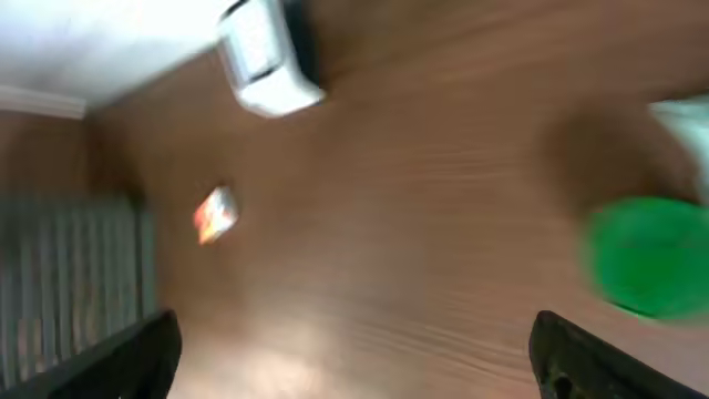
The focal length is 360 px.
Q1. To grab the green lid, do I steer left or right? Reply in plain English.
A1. To grasp the green lid, the jaws have to slide right.

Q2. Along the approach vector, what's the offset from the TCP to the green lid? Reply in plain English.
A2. The forward offset of the green lid from the gripper's fingertips along the gripper's pointing direction is 96 mm.

